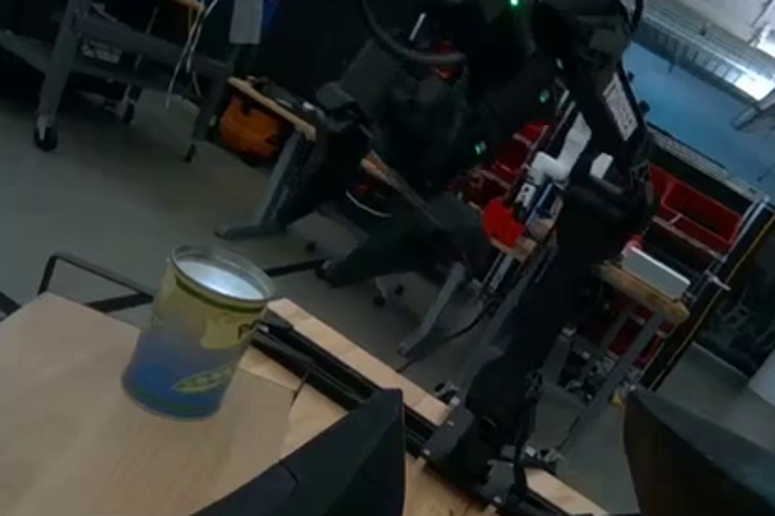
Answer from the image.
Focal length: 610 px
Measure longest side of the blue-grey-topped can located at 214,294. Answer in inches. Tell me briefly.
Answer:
Estimated 5 in.
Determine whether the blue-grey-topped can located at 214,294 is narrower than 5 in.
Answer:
Yes
